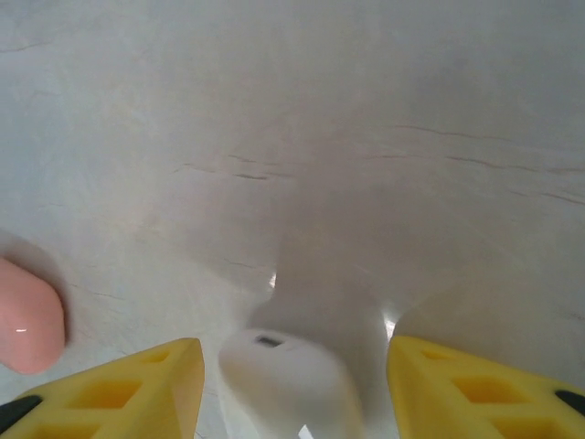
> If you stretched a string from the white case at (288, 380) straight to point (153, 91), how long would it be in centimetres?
~8.8 centimeters
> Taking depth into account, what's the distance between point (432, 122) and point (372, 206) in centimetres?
~2.3 centimeters
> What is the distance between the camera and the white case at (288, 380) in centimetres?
~8.9 centimeters
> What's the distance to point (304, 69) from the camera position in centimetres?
~8.4 centimeters
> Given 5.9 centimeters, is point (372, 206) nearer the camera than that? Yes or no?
no
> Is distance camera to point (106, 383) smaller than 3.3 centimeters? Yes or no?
no
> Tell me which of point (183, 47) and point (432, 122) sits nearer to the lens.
point (432, 122)
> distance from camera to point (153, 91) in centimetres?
~10.5 centimeters
